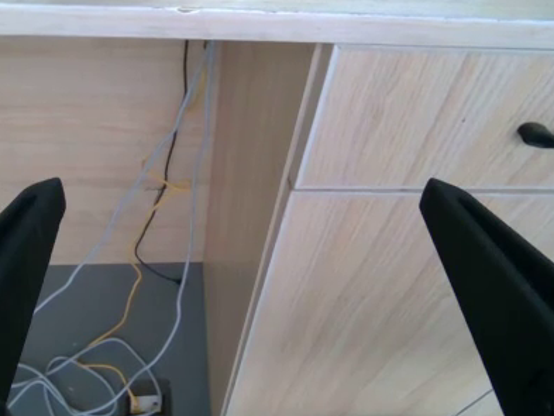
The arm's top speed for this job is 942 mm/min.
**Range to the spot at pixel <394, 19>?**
0.283 metres

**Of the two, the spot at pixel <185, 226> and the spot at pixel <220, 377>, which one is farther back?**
the spot at pixel <185, 226>

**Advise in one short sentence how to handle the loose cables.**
Lift them gently and untangle them slowly without pulling on their connections.

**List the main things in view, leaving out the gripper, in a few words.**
Desk, drawers, knob, several cables

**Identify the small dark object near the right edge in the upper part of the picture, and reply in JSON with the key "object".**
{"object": "drawer knob"}

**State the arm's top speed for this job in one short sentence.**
The arm's top speed is 942 mm/min.

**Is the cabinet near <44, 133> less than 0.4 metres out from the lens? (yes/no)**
no

